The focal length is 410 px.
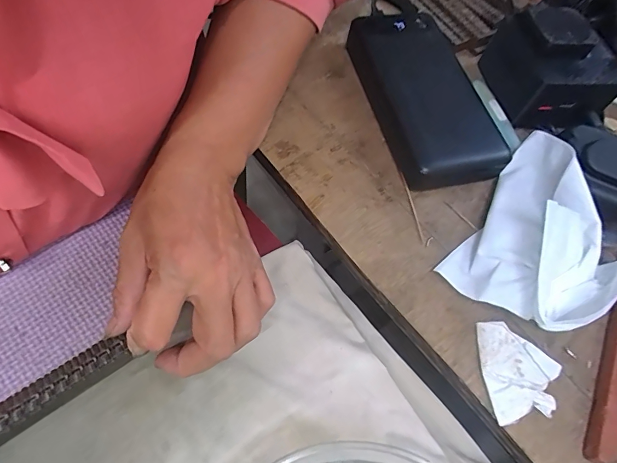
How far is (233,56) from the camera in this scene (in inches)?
10.26

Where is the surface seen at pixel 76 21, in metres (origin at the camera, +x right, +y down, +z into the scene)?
(-0.092, -0.084, 0.158)

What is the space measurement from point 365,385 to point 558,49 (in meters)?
0.265

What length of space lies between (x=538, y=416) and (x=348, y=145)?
0.667 feet

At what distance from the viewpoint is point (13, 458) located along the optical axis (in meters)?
0.209

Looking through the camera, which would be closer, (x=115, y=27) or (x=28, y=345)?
(x=115, y=27)

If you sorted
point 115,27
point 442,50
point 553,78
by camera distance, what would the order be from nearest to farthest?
point 115,27
point 553,78
point 442,50

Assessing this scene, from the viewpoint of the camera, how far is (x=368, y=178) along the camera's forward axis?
0.947 ft

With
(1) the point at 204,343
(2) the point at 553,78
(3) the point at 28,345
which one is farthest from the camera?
(2) the point at 553,78

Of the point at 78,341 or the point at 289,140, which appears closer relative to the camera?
the point at 78,341

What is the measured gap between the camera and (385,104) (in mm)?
302

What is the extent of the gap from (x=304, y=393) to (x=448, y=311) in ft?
0.324

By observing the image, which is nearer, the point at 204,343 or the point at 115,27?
the point at 115,27

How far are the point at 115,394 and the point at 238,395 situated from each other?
0.070 m

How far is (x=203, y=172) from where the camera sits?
238mm

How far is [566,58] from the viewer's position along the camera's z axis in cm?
29.4

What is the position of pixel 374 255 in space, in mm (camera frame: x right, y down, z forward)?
(42, 15, 264)

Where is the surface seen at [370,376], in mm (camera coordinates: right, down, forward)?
(37, 88, 249)

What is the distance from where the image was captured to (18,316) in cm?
24.4

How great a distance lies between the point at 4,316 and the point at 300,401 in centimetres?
18.6

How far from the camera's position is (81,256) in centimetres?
26.6

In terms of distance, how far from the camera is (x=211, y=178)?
241 millimetres

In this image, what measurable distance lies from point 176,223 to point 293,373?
111 millimetres
